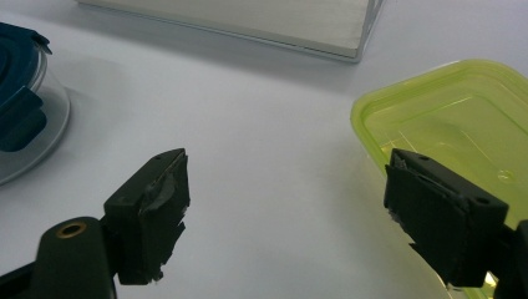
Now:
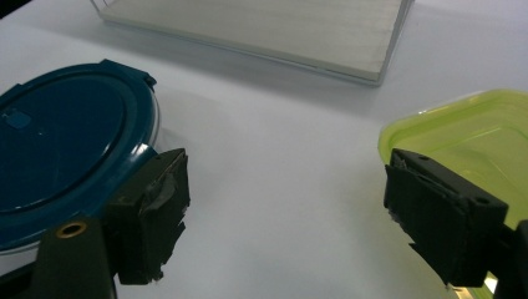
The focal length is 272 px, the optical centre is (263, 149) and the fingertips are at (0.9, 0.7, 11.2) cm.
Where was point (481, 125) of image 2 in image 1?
[452, 95]
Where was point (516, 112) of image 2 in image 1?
[486, 82]
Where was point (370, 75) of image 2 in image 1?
[348, 52]
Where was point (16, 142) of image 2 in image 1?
out of view
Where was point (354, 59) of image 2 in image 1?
[332, 36]
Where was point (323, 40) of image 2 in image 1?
[301, 18]
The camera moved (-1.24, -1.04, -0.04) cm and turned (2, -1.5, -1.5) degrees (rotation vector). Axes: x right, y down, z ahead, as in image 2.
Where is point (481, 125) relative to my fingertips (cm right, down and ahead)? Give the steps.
Same point in image 1: (452, 95)
Lens distortion: small
Without the rotation = (452, 95) rotated by (-2, 1.5, 1.5) degrees = (463, 109)
Shift in x = 463 - 481 = -18 px
Pixels from centre = 463 - 263 = 200 px
Depth = (focal length * move right - pixels from centre * move ahead) / shift = (272 * (-1.24) - 200 * (-0.04)) / (-18) = (-337.28 - (-8)) / (-18) = -329.28 / (-18) = 18.3 cm
Right of the camera = (x - centre x) * depth / focal length = (481 - 263) * 18.3 / 272 = 14.7 cm
Down from the camera = (y - centre y) * depth / focal length = (125 - 149) * 18.3 / 272 = -1.6 cm
Offset = (right, down, depth) - fingertips = (14.7, -1.6, 18.3) - (0.9, 0.7, 11.2) = (13.8, -2.3, 7.1) cm
Is that point where the fingertips would close? no
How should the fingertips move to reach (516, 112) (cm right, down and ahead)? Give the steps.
Same point in image 1: (486, 82)
Lens distortion: small
Without the rotation = (486, 82) rotated by (-2, 1.5, 1.5) degrees = (498, 97)
Shift in x = 498 - 516 = -18 px
Pixels from centre = 498 - 263 = 235 px
Depth = (focal length * move right - pixels from centre * move ahead) / shift = (272 * (-1.24) - 235 * (-0.04)) / (-18) = (-337.28 - (-9.4)) / (-18) = -327.88 / (-18) = 18.2 cm
Right of the camera ≈ 17.1 cm
Down from the camera ≈ -2.5 cm
Offset = (right, down, depth) - fingertips = (17.1, -2.5, 18.2) - (0.9, 0.7, 11.2) = (16.2, -3.2, 7.0) cm
Is that point where the fingertips would close? no
